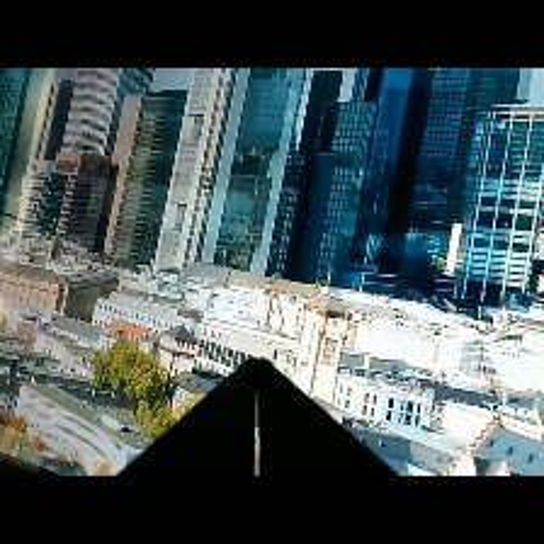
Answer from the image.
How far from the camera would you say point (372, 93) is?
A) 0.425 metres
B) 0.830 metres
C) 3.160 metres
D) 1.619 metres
A
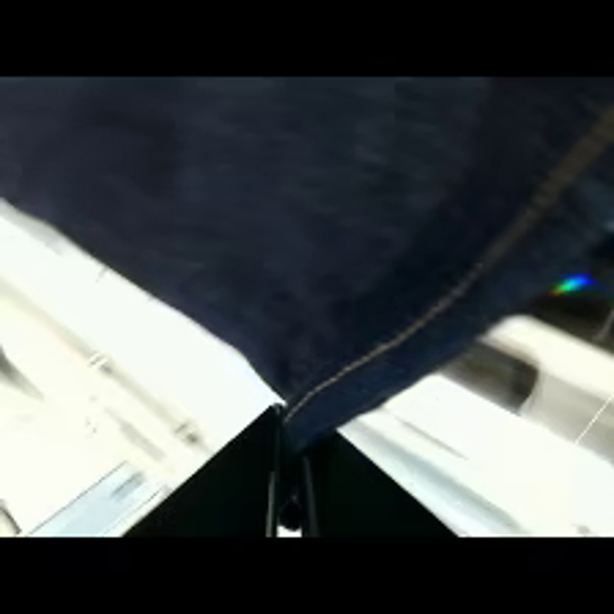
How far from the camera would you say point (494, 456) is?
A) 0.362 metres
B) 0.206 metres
B
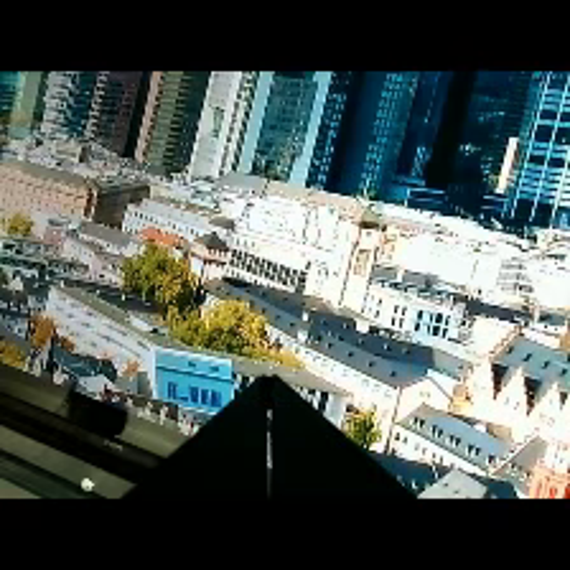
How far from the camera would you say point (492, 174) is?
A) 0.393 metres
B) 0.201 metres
A
